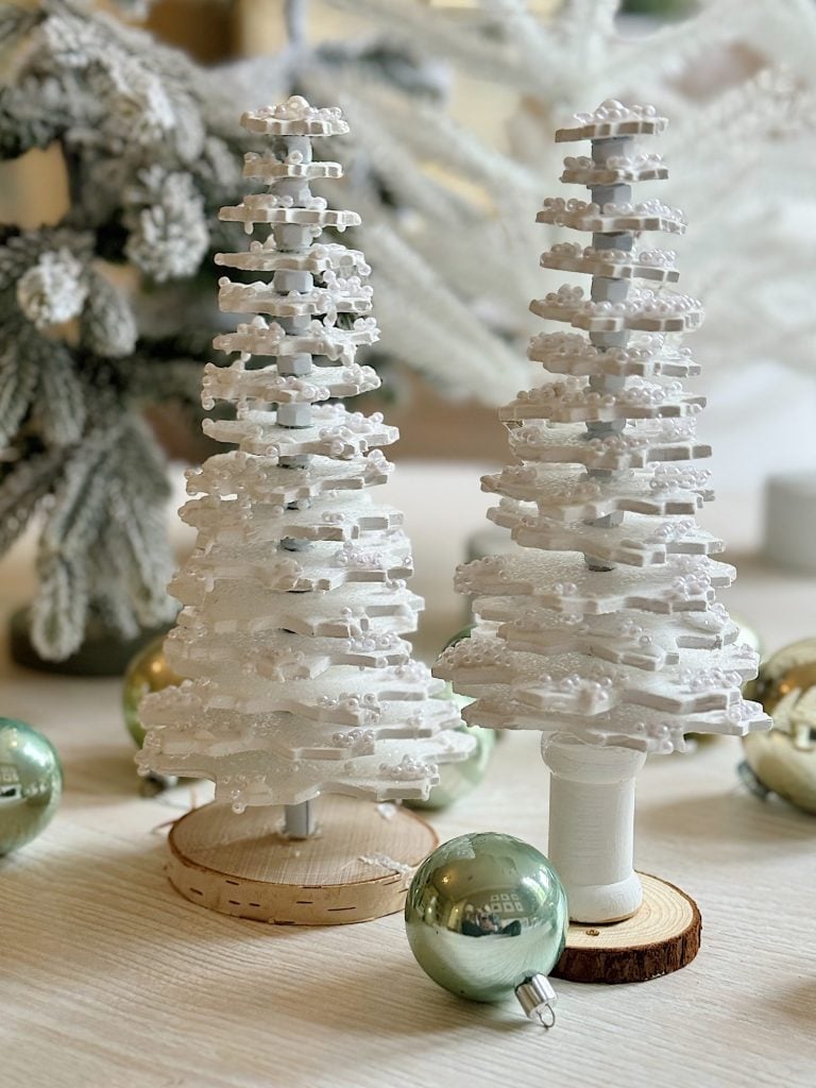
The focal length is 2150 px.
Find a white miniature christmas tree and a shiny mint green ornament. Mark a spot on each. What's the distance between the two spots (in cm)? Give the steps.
White miniature christmas tree: at (604, 532), depth ≈ 55.4 cm
Shiny mint green ornament: at (488, 920), depth ≈ 53.2 cm
Difference across the image ≈ 10.1 cm
Depth difference = 55.4 - 53.2 = 2.2 cm
Straight-line distance = sqrt(difference across the image^2 + depth difference^2) = sqrt(10.1^2 + 2.2^2) = 10.3 cm
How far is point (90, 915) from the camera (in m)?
0.602
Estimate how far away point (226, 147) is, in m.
0.747
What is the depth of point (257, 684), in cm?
58.5
